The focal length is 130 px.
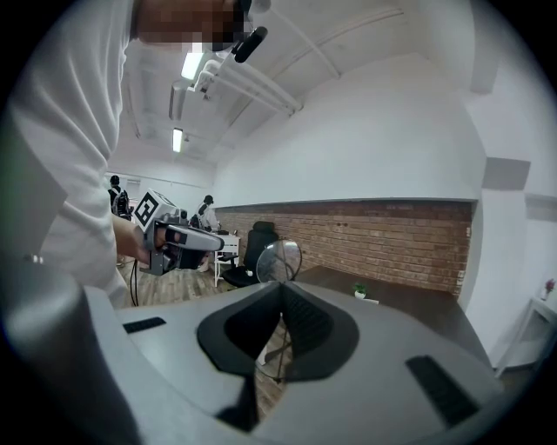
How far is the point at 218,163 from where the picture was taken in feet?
14.730

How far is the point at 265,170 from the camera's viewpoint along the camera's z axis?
2.037m

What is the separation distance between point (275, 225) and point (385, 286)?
151.7cm

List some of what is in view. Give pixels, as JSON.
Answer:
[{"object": "glasses", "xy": [279, 258]}]

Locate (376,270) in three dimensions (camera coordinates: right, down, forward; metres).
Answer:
(0.795, 0.457, 0.918)

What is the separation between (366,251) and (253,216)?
6.362ft

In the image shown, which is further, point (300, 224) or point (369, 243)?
point (300, 224)

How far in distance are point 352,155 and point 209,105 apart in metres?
2.304

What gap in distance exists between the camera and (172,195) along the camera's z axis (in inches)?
145.07

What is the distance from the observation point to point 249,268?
1.678 meters

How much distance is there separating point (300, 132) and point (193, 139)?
3.245 metres

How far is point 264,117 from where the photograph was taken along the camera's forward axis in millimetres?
2229

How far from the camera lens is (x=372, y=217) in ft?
3.295

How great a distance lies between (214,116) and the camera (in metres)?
2.198

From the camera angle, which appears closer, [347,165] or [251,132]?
[347,165]

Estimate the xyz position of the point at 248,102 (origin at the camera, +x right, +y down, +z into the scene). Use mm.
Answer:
(-586, -2011, 1860)

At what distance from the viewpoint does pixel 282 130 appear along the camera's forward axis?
183.8cm

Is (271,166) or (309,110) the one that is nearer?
(309,110)
